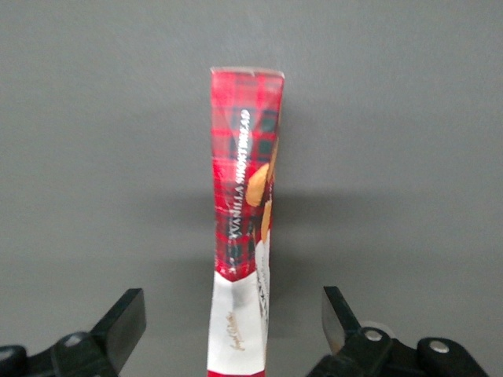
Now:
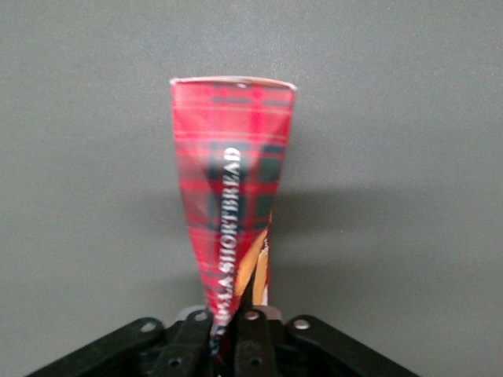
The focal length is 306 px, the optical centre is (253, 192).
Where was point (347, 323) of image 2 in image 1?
[324, 264]
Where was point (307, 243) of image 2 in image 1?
[296, 200]
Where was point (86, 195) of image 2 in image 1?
[129, 156]
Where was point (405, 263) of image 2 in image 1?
[369, 219]
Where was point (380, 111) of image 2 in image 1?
[355, 102]
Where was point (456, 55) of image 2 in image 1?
[412, 64]
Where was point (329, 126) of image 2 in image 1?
[317, 112]
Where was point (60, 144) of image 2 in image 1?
[111, 115]
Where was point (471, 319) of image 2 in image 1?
[415, 263]
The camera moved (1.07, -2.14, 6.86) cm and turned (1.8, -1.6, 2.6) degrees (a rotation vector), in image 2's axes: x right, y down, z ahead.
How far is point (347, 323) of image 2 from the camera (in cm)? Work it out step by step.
Same point in image 1: (324, 264)
Lens distortion: small
Corrected for the turn = (324, 264) rotated by (-1.8, 1.6, -2.6) degrees = (337, 271)
Disparity in y = 271 - 323 = -52 px
Pixels from centre = 271 - 192 = 79 px
Depth = (focal length * move down - pixels from centre * move ahead) / disparity = (306 * (-2.14) - 79 * 6.86) / (-52) = (-654.84 - 541.94) / (-52) = -1196.78 / (-52) = 23.0 cm
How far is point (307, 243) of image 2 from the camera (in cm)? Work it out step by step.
Same point in image 1: (296, 200)
Lens distortion: small
Corrected for the turn = (296, 200) rotated by (-1.8, 1.6, -2.6) degrees = (305, 208)
Disparity in y = 208 - 243 = -35 px
Pixels from centre = 208 - 192 = 16 px
Depth = (focal length * move down - pixels from centre * move ahead) / disparity = (306 * (-2.14) - 16 * 6.86) / (-35) = (-654.84 - 109.76) / (-35) = -764.6 / (-35) = 21.8 cm
